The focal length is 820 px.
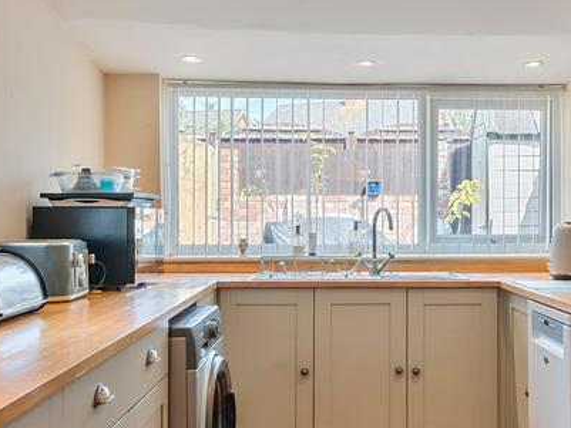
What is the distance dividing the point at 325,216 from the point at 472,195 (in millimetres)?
834

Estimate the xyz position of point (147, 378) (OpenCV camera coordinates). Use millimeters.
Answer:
(-373, 460, 2386)

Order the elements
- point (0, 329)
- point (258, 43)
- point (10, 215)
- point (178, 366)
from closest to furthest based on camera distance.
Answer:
point (0, 329), point (178, 366), point (10, 215), point (258, 43)

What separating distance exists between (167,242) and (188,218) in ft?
0.56

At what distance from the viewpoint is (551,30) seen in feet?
11.7

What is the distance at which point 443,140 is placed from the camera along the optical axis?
458 cm

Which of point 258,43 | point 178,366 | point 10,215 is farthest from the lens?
point 258,43

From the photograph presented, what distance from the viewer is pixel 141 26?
3.73m

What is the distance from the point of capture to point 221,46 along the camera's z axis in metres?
3.97

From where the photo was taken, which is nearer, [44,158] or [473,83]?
[44,158]

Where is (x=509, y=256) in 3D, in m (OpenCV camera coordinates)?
(1.25, 0.24, 4.48)

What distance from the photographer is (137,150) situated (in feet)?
14.9

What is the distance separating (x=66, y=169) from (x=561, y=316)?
2264mm

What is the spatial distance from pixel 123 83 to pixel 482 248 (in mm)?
2145

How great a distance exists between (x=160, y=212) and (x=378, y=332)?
4.77 ft

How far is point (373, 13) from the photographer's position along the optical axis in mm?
3524

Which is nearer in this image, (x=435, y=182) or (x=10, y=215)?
(x=10, y=215)

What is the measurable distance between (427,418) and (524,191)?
1.52 m

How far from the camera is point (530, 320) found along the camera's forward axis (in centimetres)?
301

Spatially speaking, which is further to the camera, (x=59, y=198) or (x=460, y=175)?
(x=460, y=175)

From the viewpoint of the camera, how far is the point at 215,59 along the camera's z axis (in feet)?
13.8

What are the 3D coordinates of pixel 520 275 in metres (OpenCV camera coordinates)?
(1.27, 0.33, 4.30)

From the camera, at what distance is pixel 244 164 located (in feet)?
15.2
